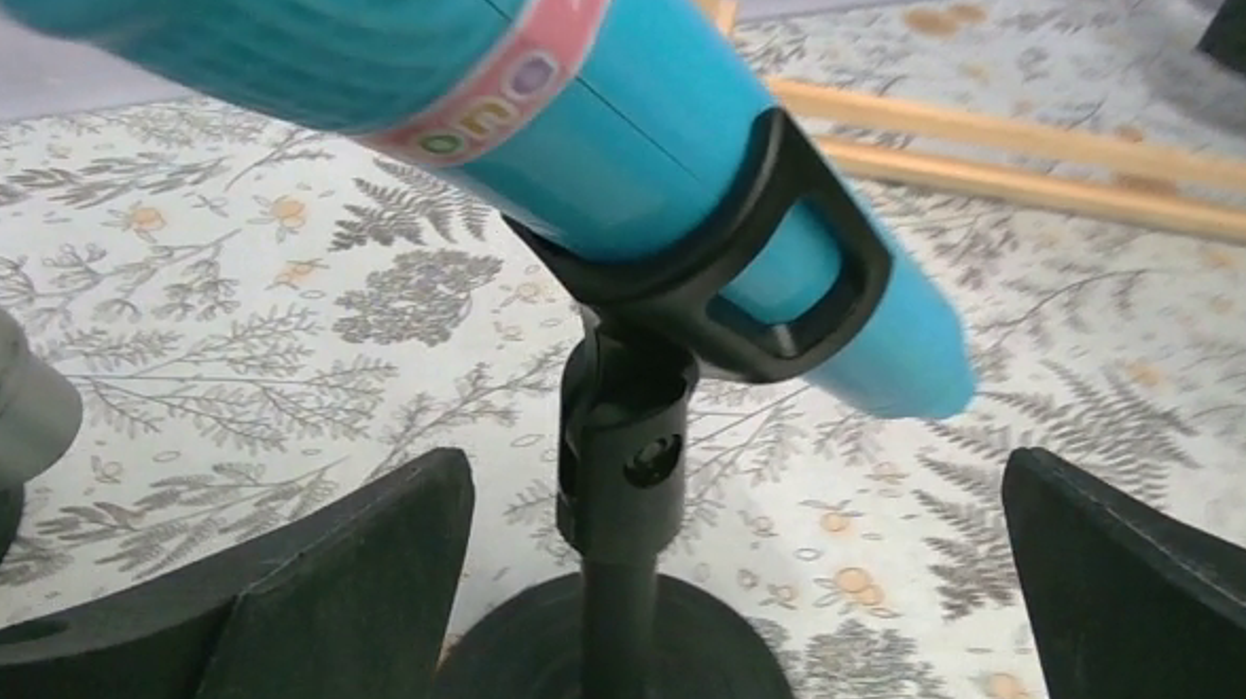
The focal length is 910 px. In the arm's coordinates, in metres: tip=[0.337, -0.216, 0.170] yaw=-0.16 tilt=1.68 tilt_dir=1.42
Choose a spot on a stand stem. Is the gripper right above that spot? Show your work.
Stand stem: pixel (617, 585)
Spot straight below the gripper: (743, 456)
Error right in the image ≈ -0.019 m
Error up in the image ≈ 0.003 m
Image right, in the arm's axes = (cos(yaw), sin(yaw)) = (cos(-0.16), sin(-0.16)) = (0.987, -0.159)
Image up, in the arm's axes = (-sin(yaw), cos(yaw)) = (0.159, 0.987)
Move = error right × image right + error up × image up = -0.019 × (0.987, -0.159) + 0.003 × (0.159, 0.987) = (-0.018, 0.006) m
New position = tip + move = (0.337, -0.216) + (-0.018, 0.006) = (0.319, -0.210) m
Length of the move = √((-0.018)² + 0.006²) = 0.019 m
Lined up (within 0.02 m)? 0.019 < 0.02, so yes
